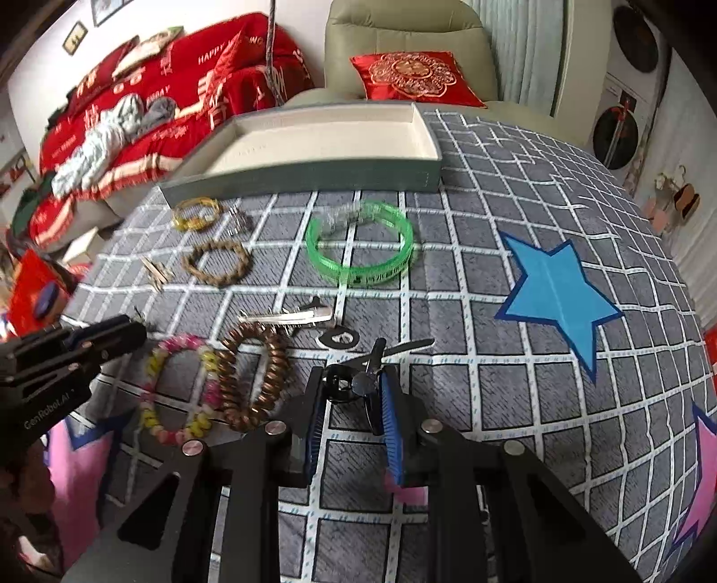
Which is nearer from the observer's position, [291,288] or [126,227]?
[291,288]

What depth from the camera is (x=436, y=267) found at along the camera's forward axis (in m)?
0.182

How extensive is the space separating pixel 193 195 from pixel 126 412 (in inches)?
8.70

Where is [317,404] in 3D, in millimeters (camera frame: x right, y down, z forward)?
(-11, 33, 88)

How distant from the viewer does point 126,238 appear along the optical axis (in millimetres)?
243

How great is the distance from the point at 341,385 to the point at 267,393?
0.040 metres

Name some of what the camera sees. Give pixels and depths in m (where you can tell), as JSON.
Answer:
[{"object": "small black hair clip", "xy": [358, 387], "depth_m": 0.117}, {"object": "green bangle", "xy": [358, 248]}, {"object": "brown bead bracelet", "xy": [256, 377]}, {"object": "pink-yellow bead bracelet", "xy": [179, 391]}, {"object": "silver hair clip", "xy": [292, 316], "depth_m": 0.164}]

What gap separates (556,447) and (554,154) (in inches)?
17.63

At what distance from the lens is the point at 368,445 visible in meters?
0.123

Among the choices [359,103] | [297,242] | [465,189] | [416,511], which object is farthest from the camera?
[359,103]

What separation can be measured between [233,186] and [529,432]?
307mm

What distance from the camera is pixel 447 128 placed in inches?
13.26

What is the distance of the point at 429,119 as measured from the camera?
0.361m

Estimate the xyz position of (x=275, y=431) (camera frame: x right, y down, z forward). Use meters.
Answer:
(-0.022, 0.036, 0.072)

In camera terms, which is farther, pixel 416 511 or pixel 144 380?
pixel 144 380

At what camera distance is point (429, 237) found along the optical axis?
0.654ft

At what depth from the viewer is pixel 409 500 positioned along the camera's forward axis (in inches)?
4.15

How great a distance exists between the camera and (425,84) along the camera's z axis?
67.4cm
